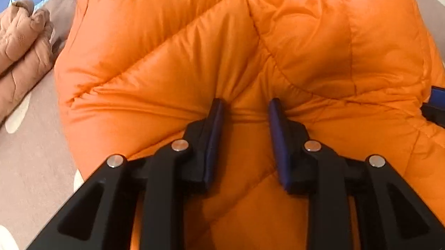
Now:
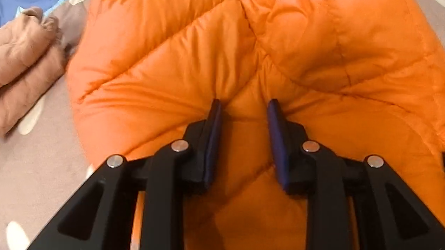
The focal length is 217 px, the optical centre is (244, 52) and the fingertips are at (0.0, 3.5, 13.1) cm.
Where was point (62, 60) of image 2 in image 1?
[50, 55]
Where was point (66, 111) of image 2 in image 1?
[53, 109]
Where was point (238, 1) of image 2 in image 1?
out of view
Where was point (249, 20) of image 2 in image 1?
[253, 18]
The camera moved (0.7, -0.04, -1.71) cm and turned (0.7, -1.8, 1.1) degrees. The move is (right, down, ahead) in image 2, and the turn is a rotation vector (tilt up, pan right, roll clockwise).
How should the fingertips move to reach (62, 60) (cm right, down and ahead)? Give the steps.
In image 1: (50, 55)
Lens distortion: too large to triangulate
Depth by eye ≈ 22.2 cm
Right of the camera ≈ -25.2 cm
Down from the camera ≈ 1.1 cm
Offset = (right, down, depth) - fingertips = (-25.2, 1.1, 22.2) - (0.0, 3.5, 13.1) = (-25.2, -2.4, 9.1) cm
Between the fingers? no
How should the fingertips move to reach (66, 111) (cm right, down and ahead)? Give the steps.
In image 1: (53, 109)
Lens distortion: too large to triangulate
Depth by eye ≈ 18.1 cm
Right of the camera ≈ -20.7 cm
Down from the camera ≈ 6.8 cm
Offset = (right, down, depth) - fingertips = (-20.7, 6.8, 18.1) - (0.0, 3.5, 13.1) = (-20.7, 3.3, 5.0) cm
Between the fingers? no
